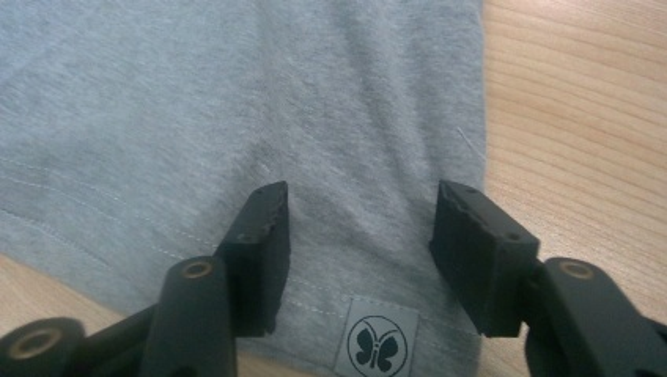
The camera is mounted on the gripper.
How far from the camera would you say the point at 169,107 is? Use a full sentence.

Along the camera's viewing axis, the point at 169,107 is 13.3 cm out.

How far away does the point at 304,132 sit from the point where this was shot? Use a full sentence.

The distance from the camera to the point at 304,132 is 12.0 cm.

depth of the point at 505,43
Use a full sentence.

The point at 505,43 appears at a camera distance of 13.8 cm.

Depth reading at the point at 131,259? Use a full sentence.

The distance between the lens and the point at 131,259 is 10.2 cm.

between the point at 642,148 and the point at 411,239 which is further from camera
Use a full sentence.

Of the two, the point at 642,148 and the point at 411,239, the farther is the point at 642,148.

